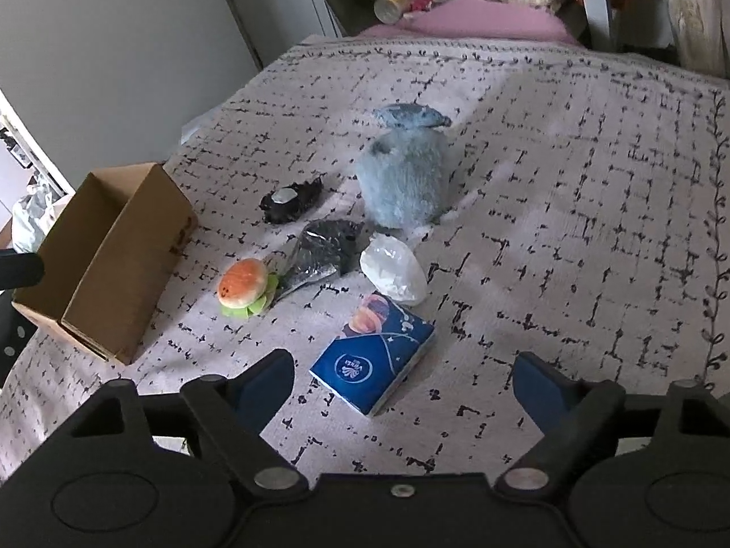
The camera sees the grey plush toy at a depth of 12.6 in.
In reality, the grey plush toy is 2.8 in wide.
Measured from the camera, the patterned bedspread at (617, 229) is 12.0 in away.
